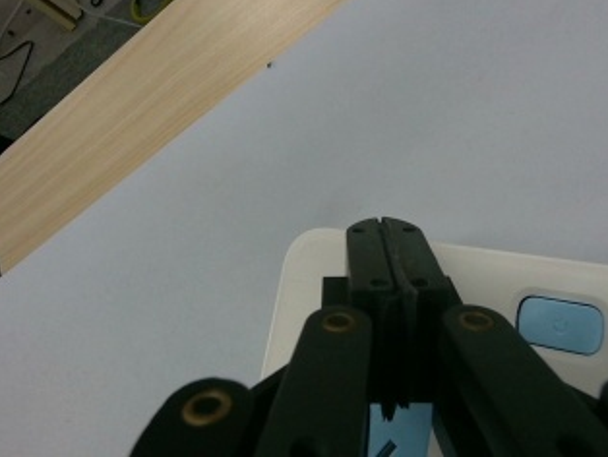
Relative to the camera, the blue switch located at [558, 324] sits at a depth of 97 mm.
The physical width of the blue switch located at [558, 324] comes out to 11 mm.
